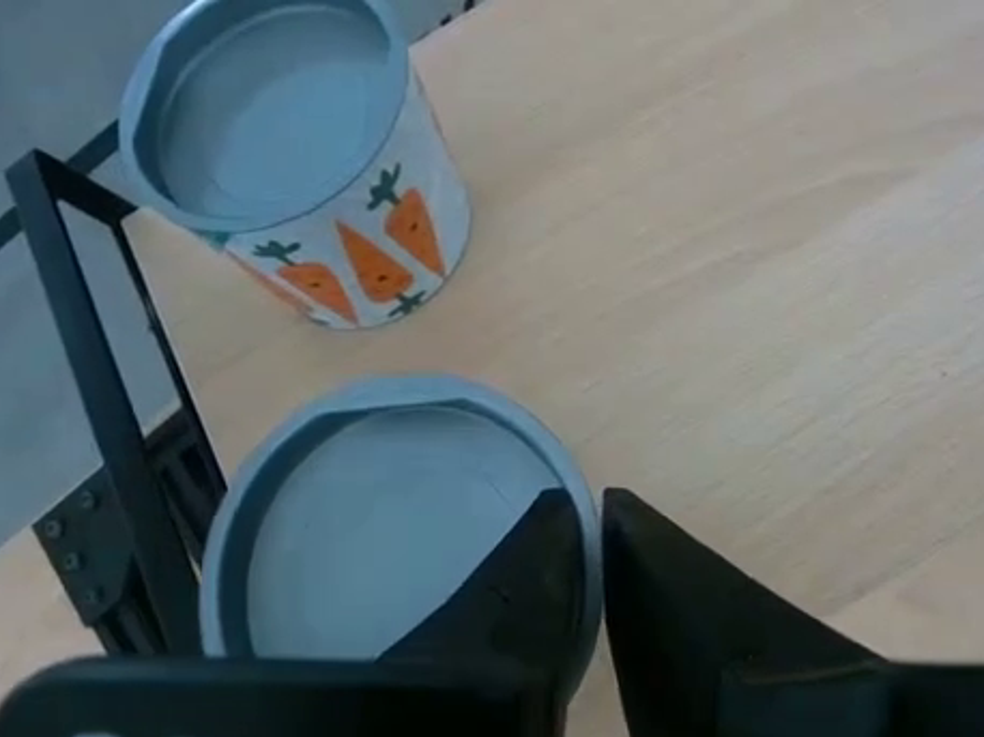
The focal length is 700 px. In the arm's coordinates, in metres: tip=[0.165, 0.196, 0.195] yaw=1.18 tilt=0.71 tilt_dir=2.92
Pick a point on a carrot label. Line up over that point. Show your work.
Carrot label: pixel (377, 261)
Spot straight below the gripper: (597, 558)
Offset right in the image: about -0.046 m
Offset up in the image: about 0.064 m
Image right, in the arm's axes = (cos(yaw), sin(yaw)) = (cos(1.18), sin(1.18)) = (0.381, 0.925)
Image up, in the arm's axes = (-sin(yaw), cos(yaw)) = (-0.925, 0.381)
Move = offset right * image right + offset up * image up = -0.046 * (0.381, 0.925) + 0.064 * (-0.925, 0.381) = (-0.077, -0.018) m
Goal = tip + move = (0.165, 0.196) + (-0.077, -0.018) = (0.088, 0.178) m
Distance to move = sqrt((-0.077)^2 + (-0.018)^2) = 0.079 m
Already lined up (within 0.02 m)? 0.079 >= 0.02, so no
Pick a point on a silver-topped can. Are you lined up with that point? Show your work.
Silver-topped can: pixel (387, 536)
Spot straight below the gripper: (597, 558)
Offset right in the image: about -0.033 m
Offset up in the image: about -0.002 m
Image right, in the arm's axes = (cos(yaw), sin(yaw)) = (cos(1.18), sin(1.18)) = (0.381, 0.925)
Image up, in the arm's axes = (-sin(yaw), cos(yaw)) = (-0.925, 0.381)
Move = offset right * image right + offset up * image up = -0.033 * (0.381, 0.925) + (-0.002) * (-0.925, 0.381) = (-0.011, -0.031) m
Goal = tip + move = (0.165, 0.196) + (-0.011, -0.031) = (0.154, 0.165) m
Distance to move = sqrt((-0.011)^2 + (-0.031)^2) = 0.033 m
Lined up (within 0.02 m)? 0.033 >= 0.02, so no
